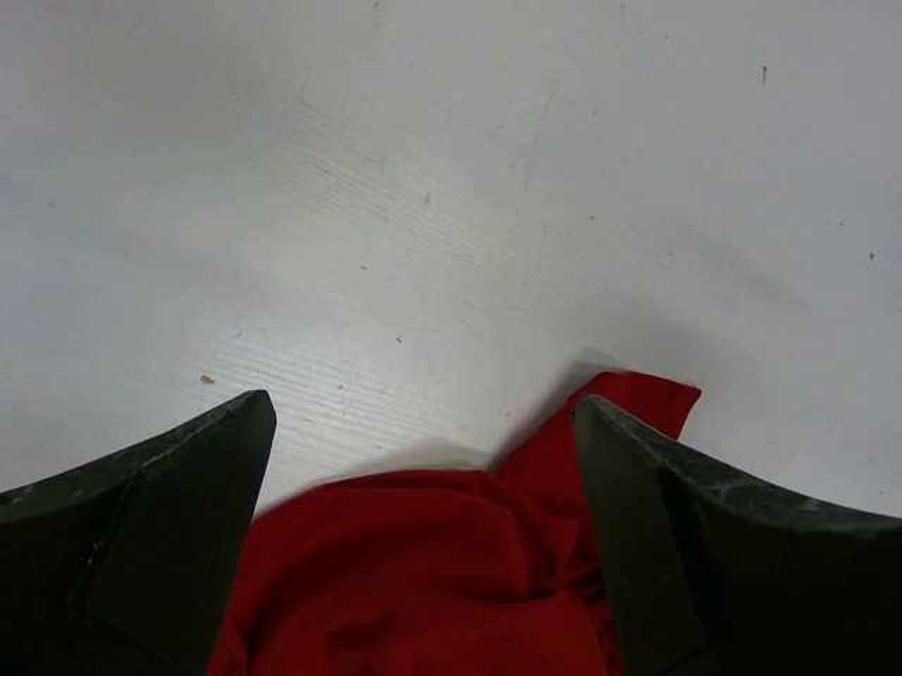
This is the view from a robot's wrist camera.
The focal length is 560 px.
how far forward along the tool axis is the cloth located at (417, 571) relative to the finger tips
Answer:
Approx. 1.4 centimetres.
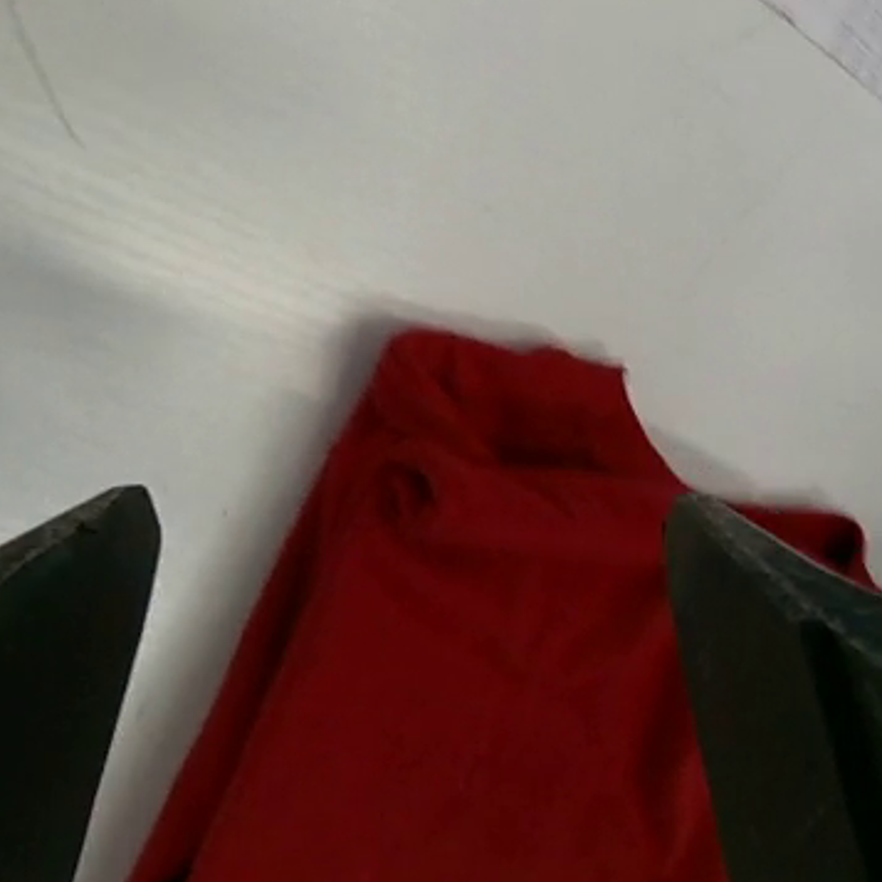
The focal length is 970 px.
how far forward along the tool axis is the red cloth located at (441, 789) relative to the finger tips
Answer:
Approx. 1.5 centimetres.
